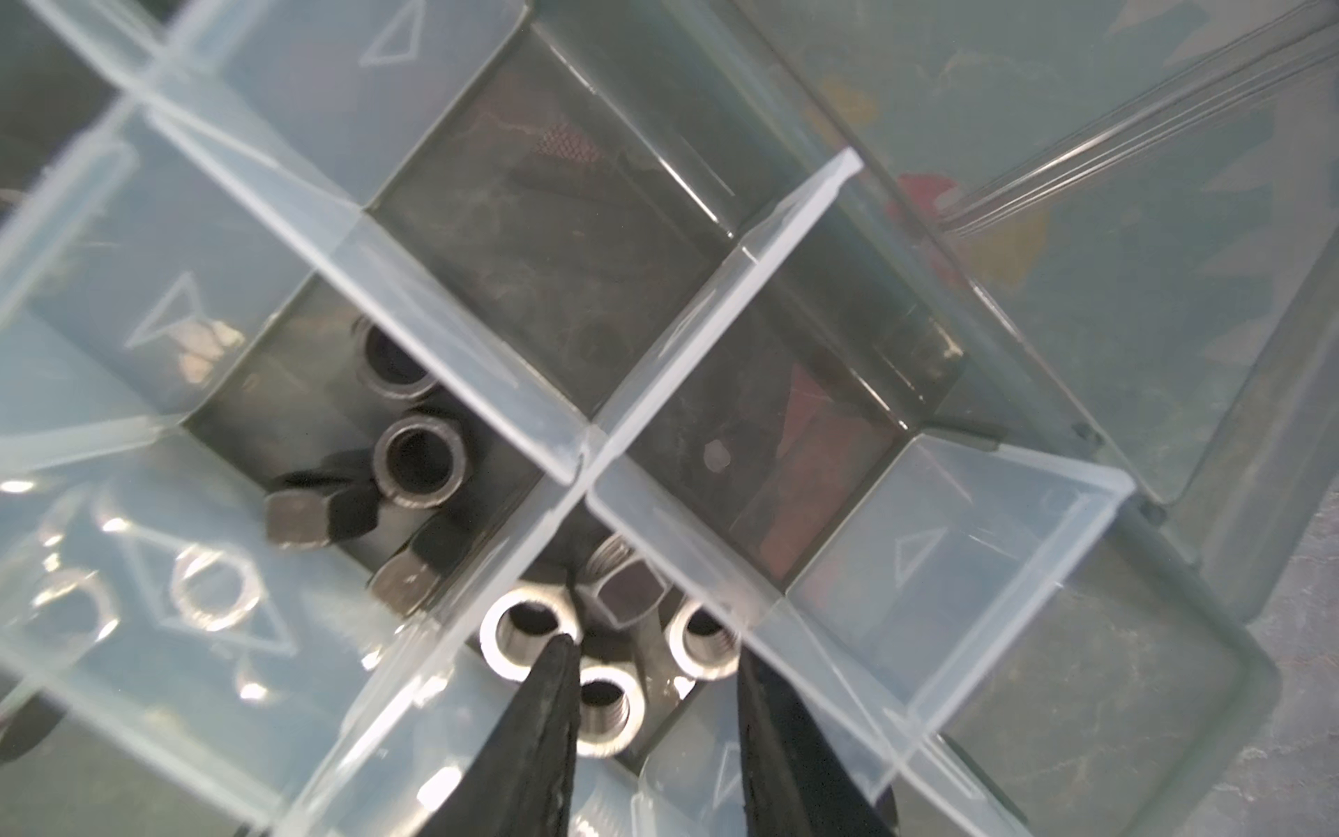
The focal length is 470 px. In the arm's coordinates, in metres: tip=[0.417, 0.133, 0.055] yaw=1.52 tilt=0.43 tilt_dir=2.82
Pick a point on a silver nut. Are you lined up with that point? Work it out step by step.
Silver nut: pixel (621, 588)
Where the gripper would land: (642, 614)
Offset right in the image ≈ -0.005 m
Offset up in the image ≈ 0.006 m
Image right, in the arm's axes = (cos(yaw), sin(yaw)) = (cos(1.52), sin(1.52)) = (0.051, 0.999)
Image up, in the arm's axes = (-sin(yaw), cos(yaw)) = (-0.999, 0.051)
Move = offset right × image right + offset up × image up = -0.005 × (0.051, 0.999) + 0.006 × (-0.999, 0.051) = (-0.006, -0.005) m
Goal = tip + move = (0.417, 0.133) + (-0.006, -0.005) = (0.411, 0.128) m
Length of the move = √((-0.006)² + (-0.005)²) = 0.008 m
Lined up (within 0.02 m)? 0.008 < 0.02, so yes
